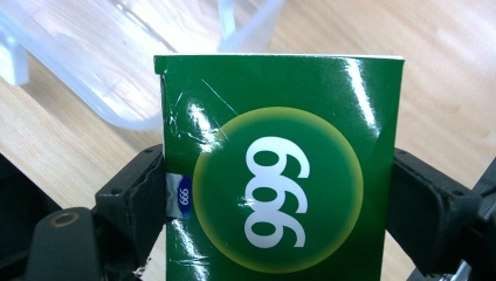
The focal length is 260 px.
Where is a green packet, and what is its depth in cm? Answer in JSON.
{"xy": [280, 120], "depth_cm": 7.9}
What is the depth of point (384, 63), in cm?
7.5
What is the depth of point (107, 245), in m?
0.065
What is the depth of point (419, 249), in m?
0.070
